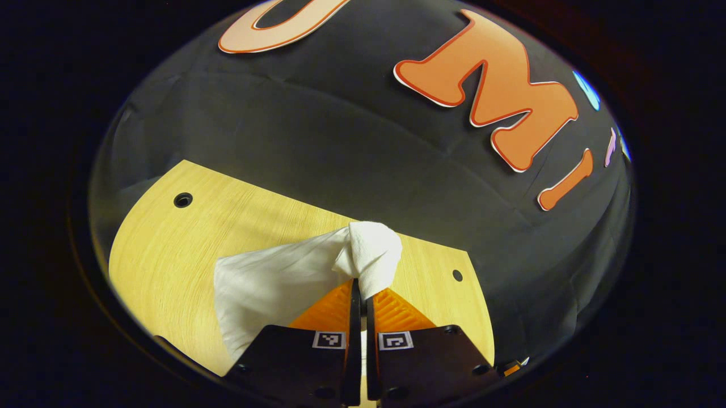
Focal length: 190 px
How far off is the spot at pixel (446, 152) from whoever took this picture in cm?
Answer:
30.4 cm
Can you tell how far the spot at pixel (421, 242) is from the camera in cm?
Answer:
56.7 cm
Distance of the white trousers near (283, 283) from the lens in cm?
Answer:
26.0 cm
